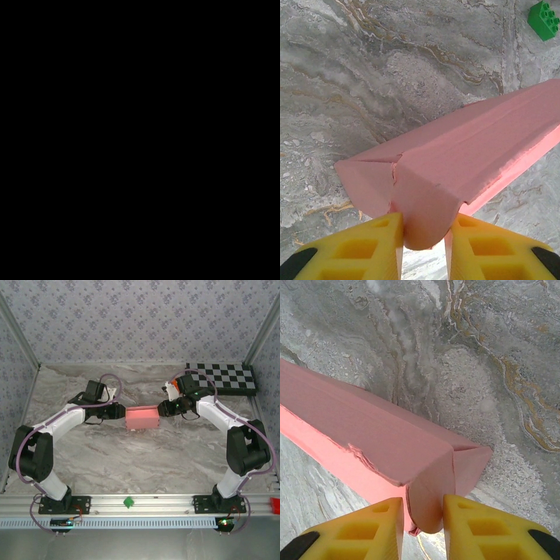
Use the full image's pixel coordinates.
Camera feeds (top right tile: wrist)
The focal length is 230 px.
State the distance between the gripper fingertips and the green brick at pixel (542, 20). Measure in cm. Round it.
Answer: It's 37 cm.
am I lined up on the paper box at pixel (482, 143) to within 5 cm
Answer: Yep.
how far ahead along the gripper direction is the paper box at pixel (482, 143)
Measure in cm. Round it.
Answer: 3 cm.
